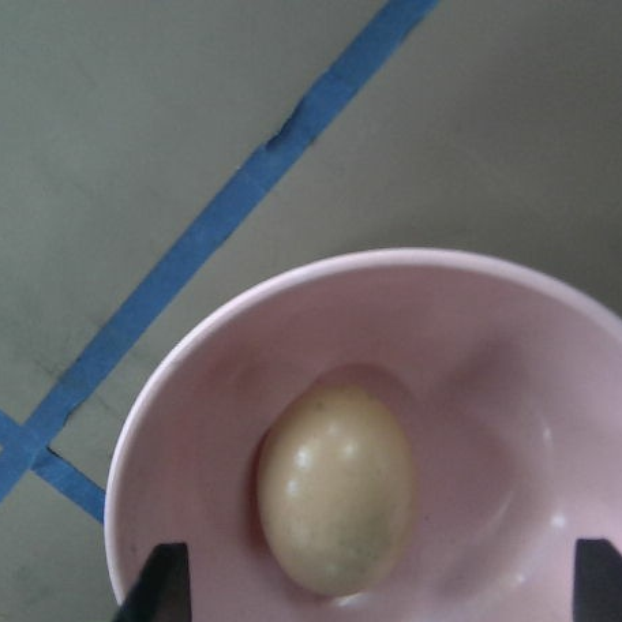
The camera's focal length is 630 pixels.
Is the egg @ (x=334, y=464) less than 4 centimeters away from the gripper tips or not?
yes
